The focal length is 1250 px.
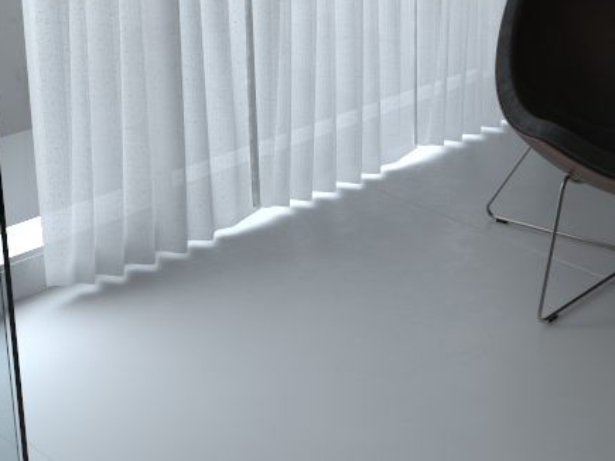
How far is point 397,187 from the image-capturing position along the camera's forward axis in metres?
3.53

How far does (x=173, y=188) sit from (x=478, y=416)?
1009 millimetres

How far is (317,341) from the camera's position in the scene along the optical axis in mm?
2779

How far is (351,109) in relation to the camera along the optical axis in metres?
3.44

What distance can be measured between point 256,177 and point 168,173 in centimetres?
29

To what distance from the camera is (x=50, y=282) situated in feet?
9.71

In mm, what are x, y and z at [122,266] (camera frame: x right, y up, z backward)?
(-434, -79, -3052)

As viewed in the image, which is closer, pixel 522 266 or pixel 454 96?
pixel 522 266

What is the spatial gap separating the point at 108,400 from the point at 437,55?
1546 millimetres

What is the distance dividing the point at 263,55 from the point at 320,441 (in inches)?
43.9

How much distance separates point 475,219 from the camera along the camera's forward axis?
331 centimetres

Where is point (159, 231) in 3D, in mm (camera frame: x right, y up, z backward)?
(-363, 3, -3163)

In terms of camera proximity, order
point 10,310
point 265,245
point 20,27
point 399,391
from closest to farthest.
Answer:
point 10,310 → point 399,391 → point 20,27 → point 265,245

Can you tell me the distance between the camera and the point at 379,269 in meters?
3.08

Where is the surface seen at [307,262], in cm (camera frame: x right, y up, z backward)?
(0, -7, -312)

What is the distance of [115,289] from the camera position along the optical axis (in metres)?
3.04

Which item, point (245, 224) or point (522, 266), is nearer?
point (522, 266)

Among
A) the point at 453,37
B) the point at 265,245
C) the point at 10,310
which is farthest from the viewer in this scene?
the point at 453,37

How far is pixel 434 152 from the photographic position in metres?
3.76

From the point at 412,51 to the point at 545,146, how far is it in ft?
3.28

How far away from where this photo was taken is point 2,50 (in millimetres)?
2824

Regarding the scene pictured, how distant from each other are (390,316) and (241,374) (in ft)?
1.27

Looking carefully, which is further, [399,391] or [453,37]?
[453,37]
